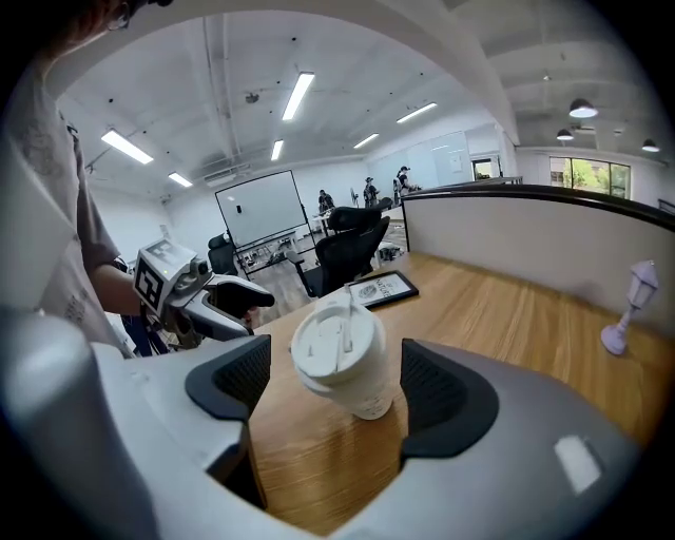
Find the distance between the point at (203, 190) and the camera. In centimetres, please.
386.2

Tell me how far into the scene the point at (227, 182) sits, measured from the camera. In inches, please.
163.0

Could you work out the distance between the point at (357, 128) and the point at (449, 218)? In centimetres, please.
567.3

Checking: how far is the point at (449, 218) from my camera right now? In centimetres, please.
48.4

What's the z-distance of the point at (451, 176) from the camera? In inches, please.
139.1

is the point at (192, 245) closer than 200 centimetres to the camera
no

